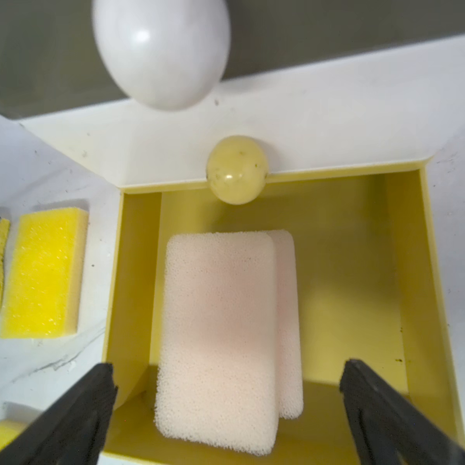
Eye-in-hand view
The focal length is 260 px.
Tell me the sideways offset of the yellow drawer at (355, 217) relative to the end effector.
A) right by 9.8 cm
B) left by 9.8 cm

A) right by 9.8 cm

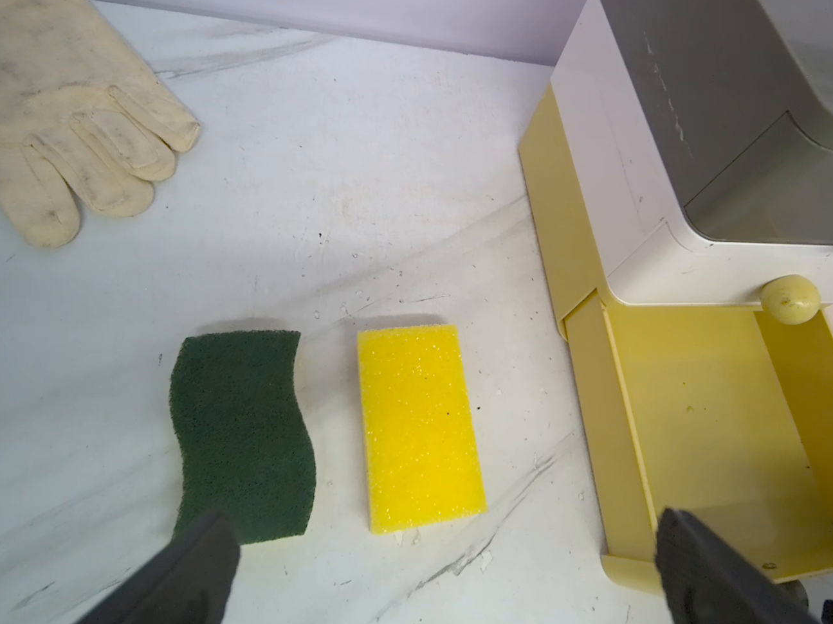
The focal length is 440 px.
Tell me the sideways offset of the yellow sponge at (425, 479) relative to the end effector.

left by 1.6 cm

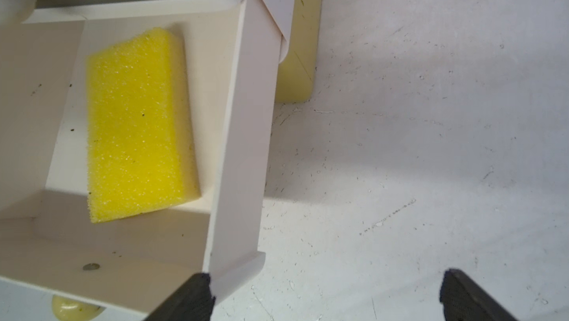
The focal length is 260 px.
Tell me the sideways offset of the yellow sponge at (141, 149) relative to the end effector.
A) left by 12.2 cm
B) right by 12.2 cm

A) left by 12.2 cm

